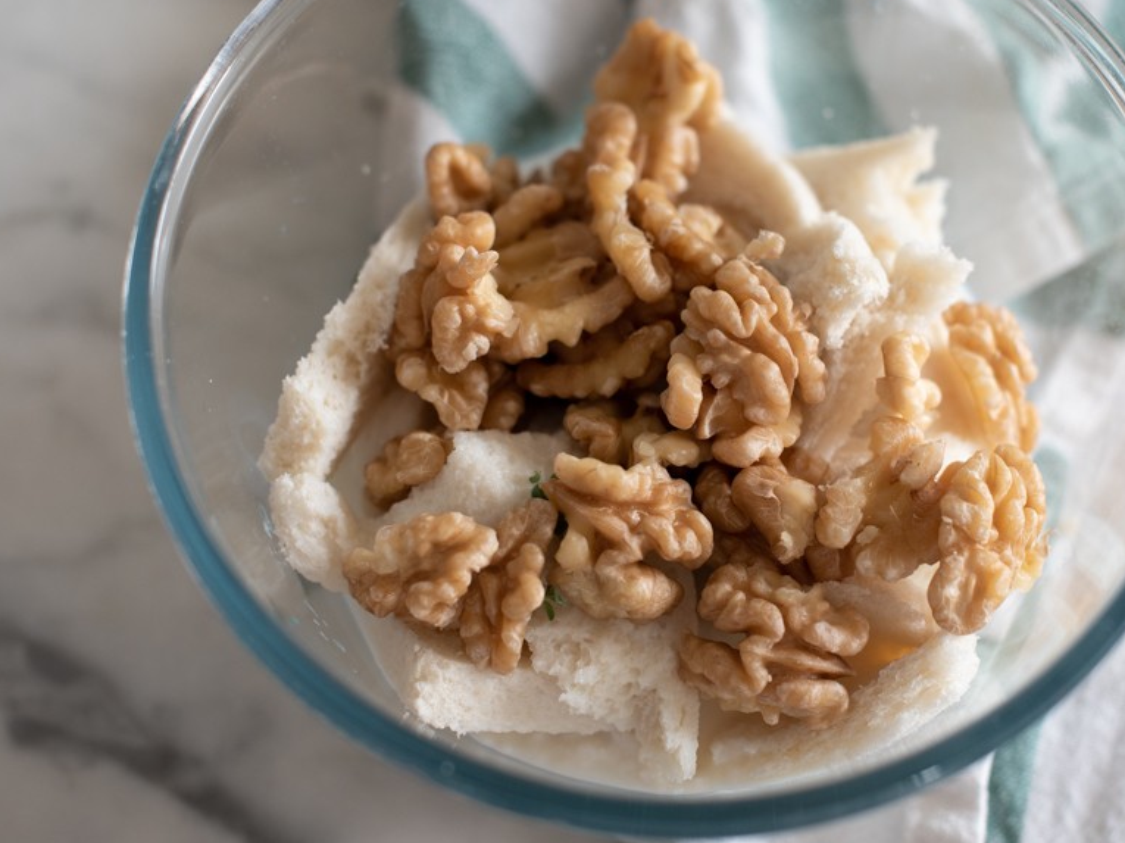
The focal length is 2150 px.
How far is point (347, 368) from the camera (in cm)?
37.7
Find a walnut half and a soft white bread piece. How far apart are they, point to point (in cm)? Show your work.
Walnut half: at (772, 646), depth ~ 34.9 cm
Soft white bread piece: at (333, 409), depth ~ 37.3 cm
Offset across the image ~ 8.4 cm
Depth offset = 37.3 - 34.9 = 2.4 cm
Straight-line distance = sqrt(offset across the image**2 + depth offset**2) = sqrt(8.4**2 + 2.4**2) = 8.7 cm
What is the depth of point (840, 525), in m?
0.351
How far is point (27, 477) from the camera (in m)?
0.420
